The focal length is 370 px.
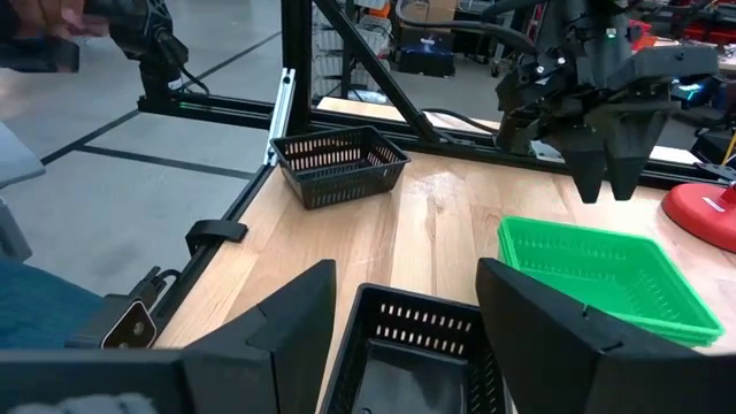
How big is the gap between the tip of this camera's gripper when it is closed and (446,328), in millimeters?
204

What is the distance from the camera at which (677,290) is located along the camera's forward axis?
0.313 meters

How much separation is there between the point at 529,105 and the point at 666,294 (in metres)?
0.203

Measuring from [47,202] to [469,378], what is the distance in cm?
206.4

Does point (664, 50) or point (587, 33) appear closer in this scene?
point (664, 50)

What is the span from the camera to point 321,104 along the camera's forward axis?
2.396 ft

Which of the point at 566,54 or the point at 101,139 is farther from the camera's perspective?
the point at 101,139

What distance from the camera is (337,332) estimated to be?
1.053ft

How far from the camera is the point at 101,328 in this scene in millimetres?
248

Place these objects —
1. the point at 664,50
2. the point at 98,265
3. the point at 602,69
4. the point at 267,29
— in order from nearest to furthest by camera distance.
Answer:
the point at 664,50, the point at 602,69, the point at 98,265, the point at 267,29

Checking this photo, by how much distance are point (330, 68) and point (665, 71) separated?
2.392 metres

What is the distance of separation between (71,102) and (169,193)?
1429mm

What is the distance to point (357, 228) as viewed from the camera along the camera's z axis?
437 millimetres

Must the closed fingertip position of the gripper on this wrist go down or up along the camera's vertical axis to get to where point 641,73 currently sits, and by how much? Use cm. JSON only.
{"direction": "up", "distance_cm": 10.8}

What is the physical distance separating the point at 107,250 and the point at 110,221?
0.639 ft

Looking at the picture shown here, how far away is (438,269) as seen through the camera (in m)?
0.395

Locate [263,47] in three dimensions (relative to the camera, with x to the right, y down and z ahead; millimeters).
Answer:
(-1030, -1601, 3690)

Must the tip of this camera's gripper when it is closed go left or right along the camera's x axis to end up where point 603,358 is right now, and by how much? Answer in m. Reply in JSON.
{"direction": "right", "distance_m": 0.026}

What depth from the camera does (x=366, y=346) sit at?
30.1cm

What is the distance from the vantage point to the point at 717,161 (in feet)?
7.489

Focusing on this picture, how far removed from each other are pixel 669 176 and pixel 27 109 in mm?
3268

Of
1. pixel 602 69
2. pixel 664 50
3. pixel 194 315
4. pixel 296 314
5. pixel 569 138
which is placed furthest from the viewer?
pixel 569 138

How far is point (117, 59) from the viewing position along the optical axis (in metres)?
3.292

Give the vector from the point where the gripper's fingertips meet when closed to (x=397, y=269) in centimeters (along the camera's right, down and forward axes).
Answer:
(2.0, 4.3, 28.0)

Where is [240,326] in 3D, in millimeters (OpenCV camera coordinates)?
(-23, 21, 67)

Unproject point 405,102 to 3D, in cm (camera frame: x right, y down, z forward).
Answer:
(5.6, -16.0, 56.2)

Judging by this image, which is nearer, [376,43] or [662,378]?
[662,378]
